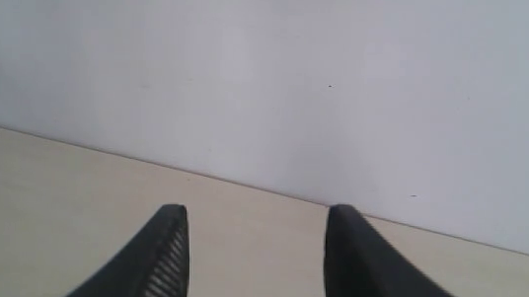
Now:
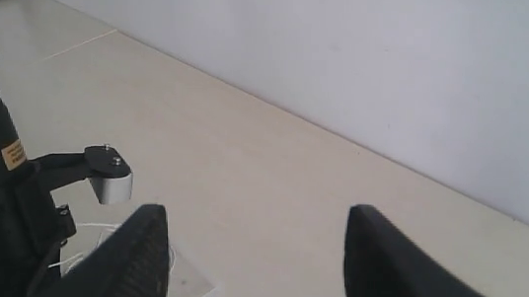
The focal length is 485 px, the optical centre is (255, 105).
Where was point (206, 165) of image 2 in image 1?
[30, 232]
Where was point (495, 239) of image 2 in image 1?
[316, 227]
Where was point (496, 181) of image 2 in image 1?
[307, 175]
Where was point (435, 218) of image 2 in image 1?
[265, 223]
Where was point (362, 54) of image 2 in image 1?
[169, 86]
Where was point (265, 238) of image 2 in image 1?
hidden
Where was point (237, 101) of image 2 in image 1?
[58, 155]
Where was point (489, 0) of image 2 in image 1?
[258, 21]
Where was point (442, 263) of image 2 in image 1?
[275, 263]
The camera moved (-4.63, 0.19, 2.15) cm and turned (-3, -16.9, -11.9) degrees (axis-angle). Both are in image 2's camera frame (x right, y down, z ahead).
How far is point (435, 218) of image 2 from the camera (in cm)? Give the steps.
In image 1: (265, 223)
Lens distortion: small
With the camera's turn undone = (265, 223) rotated by (3, 16.9, 11.9) degrees = (388, 216)
Disparity in x = 388 − 435 = -47 px
Pixels from centre = 388 − 255 = 133 px
Depth = (focal length × move right − pixels from centre × move ahead) ÷ disparity = (485 × (-4.63) − 133 × 2.15) ÷ (-47) = (-2245.55 − 285.95) ÷ (-47) = -2531.5 ÷ (-47) = 53.9 cm
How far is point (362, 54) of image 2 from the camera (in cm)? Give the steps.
In image 1: (169, 86)
Lens distortion: small
With the camera's turn undone = (169, 86) rotated by (3, 16.9, 11.9) degrees = (321, 58)
Disparity in x = 321 − 362 = -41 px
Pixels from centre = 321 − 255 = 66 px
Depth = (focal length × move right − pixels from centre × move ahead) ÷ disparity = (485 × (-4.63) − 66 × 2.15) ÷ (-41) = (-2245.55 − 141.9) ÷ (-41) = -2387.45 ÷ (-41) = 58.2 cm
